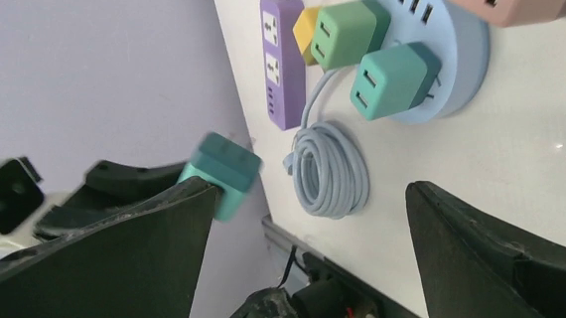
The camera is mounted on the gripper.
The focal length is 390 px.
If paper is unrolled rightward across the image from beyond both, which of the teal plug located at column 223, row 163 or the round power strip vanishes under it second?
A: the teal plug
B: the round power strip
B
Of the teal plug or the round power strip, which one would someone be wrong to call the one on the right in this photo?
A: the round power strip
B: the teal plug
B
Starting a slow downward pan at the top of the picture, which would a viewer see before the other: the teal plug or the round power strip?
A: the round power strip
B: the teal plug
A
